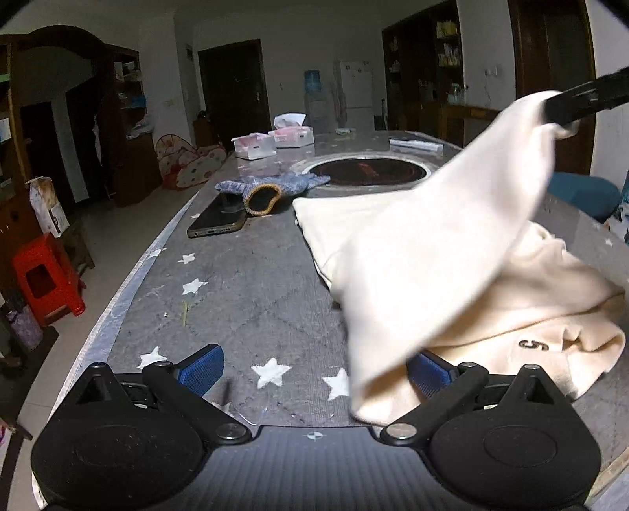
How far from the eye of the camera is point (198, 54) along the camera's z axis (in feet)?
11.365

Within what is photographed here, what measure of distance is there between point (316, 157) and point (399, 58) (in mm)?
4423

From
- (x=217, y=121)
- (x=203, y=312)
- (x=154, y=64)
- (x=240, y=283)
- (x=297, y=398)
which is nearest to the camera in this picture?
(x=297, y=398)

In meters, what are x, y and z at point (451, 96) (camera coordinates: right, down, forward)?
(1.366, -1.819, 2.307)

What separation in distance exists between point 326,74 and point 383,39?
4.130 ft

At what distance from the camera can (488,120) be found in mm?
1879

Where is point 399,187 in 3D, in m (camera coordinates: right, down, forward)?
(0.135, -0.145, 0.448)

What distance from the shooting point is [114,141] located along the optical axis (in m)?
2.733

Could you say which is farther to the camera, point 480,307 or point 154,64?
point 154,64

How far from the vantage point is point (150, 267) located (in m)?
0.306

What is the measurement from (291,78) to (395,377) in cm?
505.5

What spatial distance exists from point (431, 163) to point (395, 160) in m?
0.085

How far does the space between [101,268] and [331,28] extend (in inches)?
188.59

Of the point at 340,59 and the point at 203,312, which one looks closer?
the point at 203,312

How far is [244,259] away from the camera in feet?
0.958

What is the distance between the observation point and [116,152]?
2.812m

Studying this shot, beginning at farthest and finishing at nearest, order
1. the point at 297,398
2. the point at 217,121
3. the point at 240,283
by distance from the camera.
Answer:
the point at 217,121
the point at 240,283
the point at 297,398

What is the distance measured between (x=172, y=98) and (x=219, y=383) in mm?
4405

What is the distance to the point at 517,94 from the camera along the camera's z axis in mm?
1648

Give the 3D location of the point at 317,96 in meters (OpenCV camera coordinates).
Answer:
(0.012, -2.952, 4.165)

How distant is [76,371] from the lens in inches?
6.82

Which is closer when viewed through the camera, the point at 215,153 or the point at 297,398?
the point at 297,398

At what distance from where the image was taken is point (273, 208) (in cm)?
40.6
